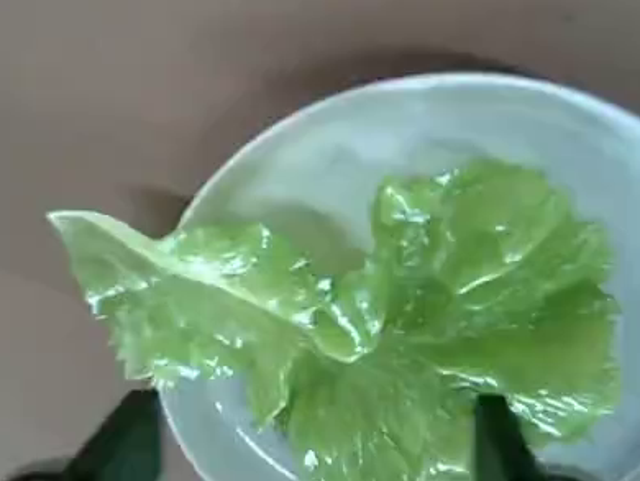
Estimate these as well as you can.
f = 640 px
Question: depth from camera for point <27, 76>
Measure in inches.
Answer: 7.3

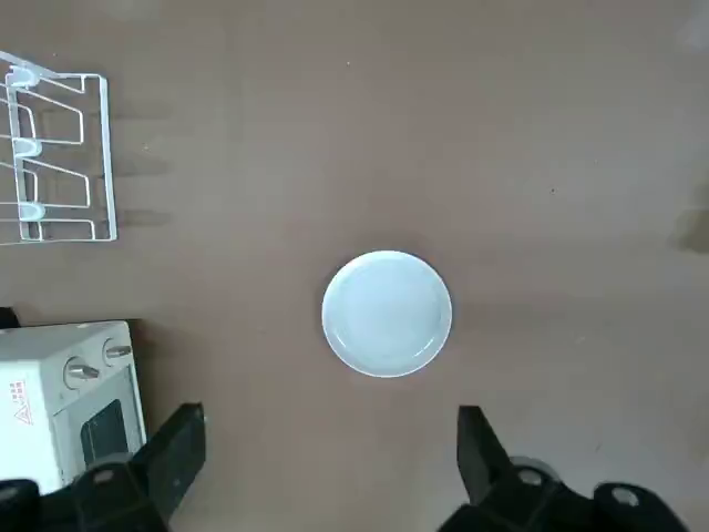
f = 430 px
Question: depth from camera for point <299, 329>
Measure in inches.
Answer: 25.1

